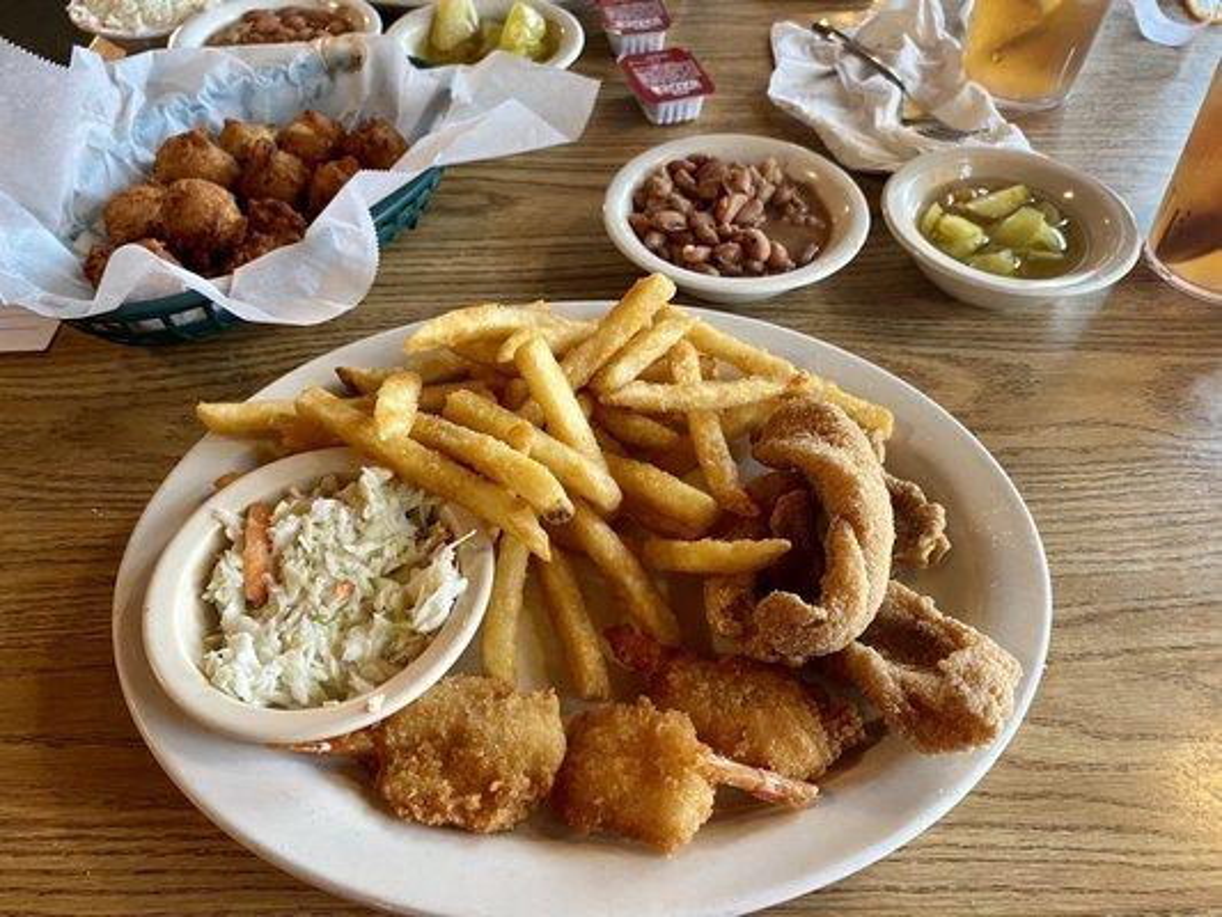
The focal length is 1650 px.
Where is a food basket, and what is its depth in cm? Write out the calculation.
Position in the image: (212, 315)
Edge pixels: (88, 333), (436, 186)
Apparent size = √((436 − 88)² + (333 − 186)²) = 378 px
True size ≈ 14.0 cm
Depth = focal length × true size / apparent size = 1650 × 14.0 / 378 = 61.1 cm
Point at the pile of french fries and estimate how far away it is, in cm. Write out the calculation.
Position in the image: (569, 448)
Edge pixels: (198, 413), (886, 434)
Apparent size = √((886 − 198)² + (434 − 413)²) = 688 px
True size ≈ 22.6 cm
Depth = focal length × true size / apparent size = 1650 × 22.6 / 688 = 54.2 cm
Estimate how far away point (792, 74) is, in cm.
78.1
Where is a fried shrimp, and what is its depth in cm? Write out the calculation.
Position in the image: (461, 755)
Edge pixels: (299, 750), (562, 746)
Apparent size = √((562 − 299)² + (750 − 746)²) = 263 px
True size ≈ 7.7 cm
Depth = focal length × true size / apparent size = 1650 × 7.7 / 263 = 48.3 cm
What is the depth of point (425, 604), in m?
0.50
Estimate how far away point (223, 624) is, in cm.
50.3
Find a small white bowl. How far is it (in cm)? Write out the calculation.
Position in the image: (196, 615)
Edge pixels: (145, 620), (484, 606)
Apparent size = √((484 − 145)² + (620 − 606)²) = 339 px
True size ≈ 10.2 cm
Depth = focal length × true size / apparent size = 1650 × 10.2 / 339 = 49.6 cm
